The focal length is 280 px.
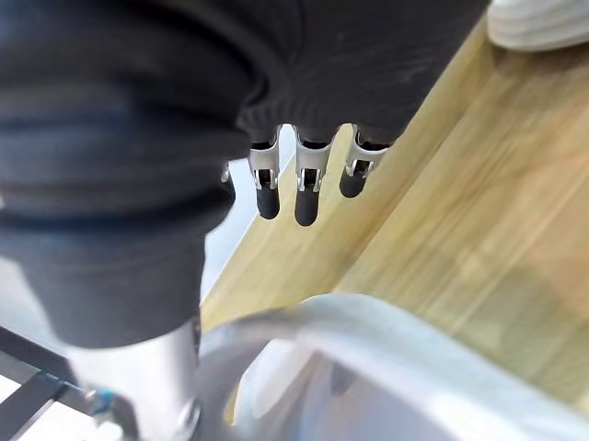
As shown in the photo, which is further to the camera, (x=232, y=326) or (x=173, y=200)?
(x=232, y=326)

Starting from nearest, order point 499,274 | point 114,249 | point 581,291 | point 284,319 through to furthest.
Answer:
1. point 114,249
2. point 581,291
3. point 499,274
4. point 284,319

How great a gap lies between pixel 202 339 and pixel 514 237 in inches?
5.06

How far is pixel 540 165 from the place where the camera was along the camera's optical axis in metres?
0.106

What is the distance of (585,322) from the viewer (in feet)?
0.261

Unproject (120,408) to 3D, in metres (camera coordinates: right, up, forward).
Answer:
(-0.034, -0.036, 0.057)

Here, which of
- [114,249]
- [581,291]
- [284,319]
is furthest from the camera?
[284,319]

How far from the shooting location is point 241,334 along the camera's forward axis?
0.386 ft

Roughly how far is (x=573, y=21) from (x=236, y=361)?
0.196 m

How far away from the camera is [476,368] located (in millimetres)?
100

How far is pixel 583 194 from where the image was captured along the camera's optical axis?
3.57 inches

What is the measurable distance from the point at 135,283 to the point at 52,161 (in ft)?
0.074

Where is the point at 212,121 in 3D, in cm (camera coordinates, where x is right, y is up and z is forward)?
(-1.3, 1.9, 4.8)

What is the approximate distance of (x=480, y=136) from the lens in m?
0.139

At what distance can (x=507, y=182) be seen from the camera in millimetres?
116

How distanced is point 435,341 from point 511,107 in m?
0.112

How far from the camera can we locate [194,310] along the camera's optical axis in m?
0.061

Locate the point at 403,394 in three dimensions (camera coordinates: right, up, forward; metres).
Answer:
(0.043, -0.060, 0.103)

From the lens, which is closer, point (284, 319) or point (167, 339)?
point (167, 339)

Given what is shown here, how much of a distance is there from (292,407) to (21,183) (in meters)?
0.151

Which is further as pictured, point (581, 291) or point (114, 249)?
point (581, 291)

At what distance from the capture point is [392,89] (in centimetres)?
6.9

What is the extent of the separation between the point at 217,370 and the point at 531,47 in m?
0.197
